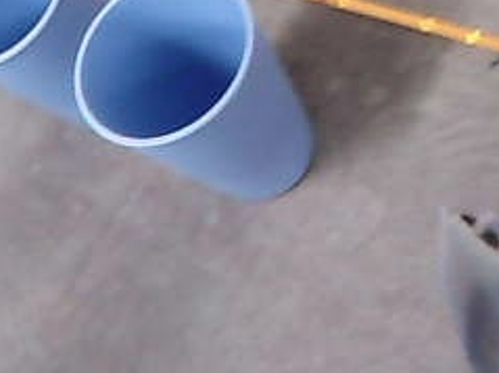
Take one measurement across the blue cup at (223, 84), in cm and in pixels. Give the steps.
Physical span ~ 11.0 cm
Edges: (92, 25), (309, 123)
Span in pixels = sqrt((309 - 92)**2 + (123 - 25)**2) = 238 px
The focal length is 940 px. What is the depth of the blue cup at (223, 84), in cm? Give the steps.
Distance from the camera = focal length * physical span / span in pixels = 940 * 11.0 / 238 = 43.4 cm
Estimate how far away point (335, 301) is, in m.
0.415
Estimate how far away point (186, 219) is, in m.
0.469
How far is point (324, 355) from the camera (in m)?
0.407
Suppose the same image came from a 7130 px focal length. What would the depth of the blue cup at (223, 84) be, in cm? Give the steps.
Distance from the camera = focal length * physical span / span in pixels = 7130 * 11.0 / 238 = 329.5 cm
